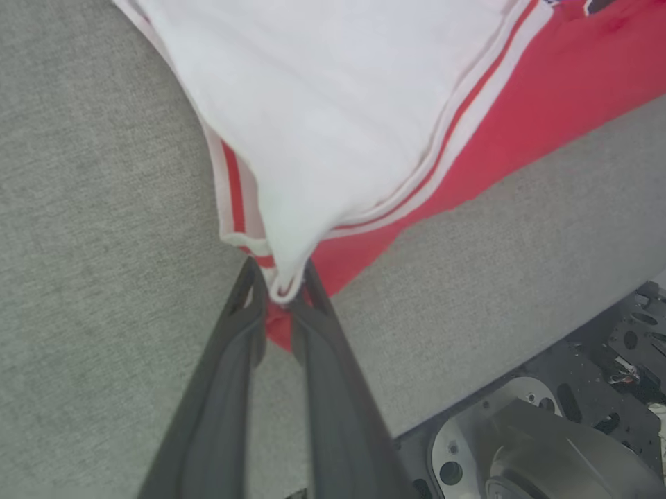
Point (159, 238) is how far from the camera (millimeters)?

Looks like 135 millimeters.

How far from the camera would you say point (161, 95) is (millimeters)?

Maybe 134 millimeters.

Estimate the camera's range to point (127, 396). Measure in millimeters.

134 millimeters or so.

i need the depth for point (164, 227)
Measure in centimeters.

Point (164, 227) sits about 13.5 centimeters away.

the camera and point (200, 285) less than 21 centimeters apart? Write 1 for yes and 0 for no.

1

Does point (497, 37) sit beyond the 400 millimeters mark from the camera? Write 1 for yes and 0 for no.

0

